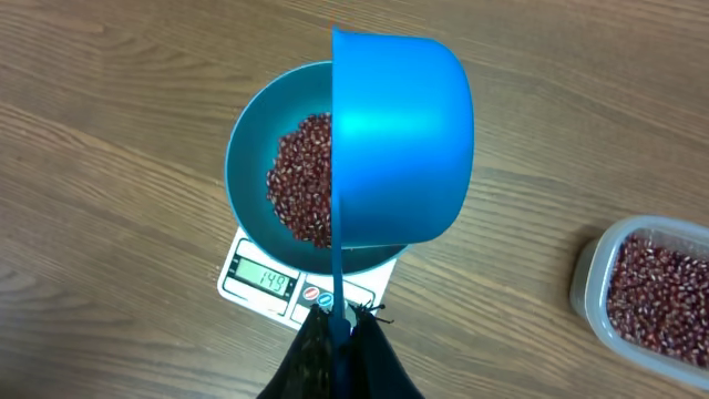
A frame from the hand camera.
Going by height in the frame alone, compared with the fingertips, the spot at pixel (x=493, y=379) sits lower.
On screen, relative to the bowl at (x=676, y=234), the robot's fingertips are lower.
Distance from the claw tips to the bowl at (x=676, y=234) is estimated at 33 cm.
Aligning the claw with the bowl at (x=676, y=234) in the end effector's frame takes 27 cm right and 8 cm down.
